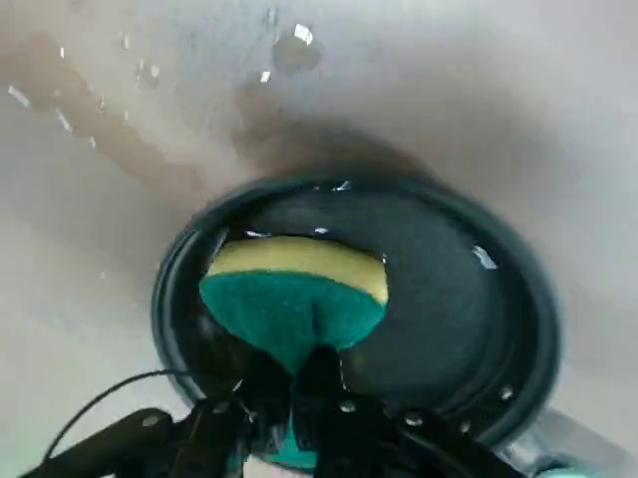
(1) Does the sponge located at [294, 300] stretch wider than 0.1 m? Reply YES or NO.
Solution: NO
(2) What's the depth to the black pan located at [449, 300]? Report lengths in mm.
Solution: Around 165 mm.
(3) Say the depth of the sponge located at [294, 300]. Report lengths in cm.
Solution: I'd estimate 13.7 cm.
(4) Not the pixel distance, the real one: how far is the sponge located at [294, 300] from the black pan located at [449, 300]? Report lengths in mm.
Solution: Roughly 70 mm in a straight line.
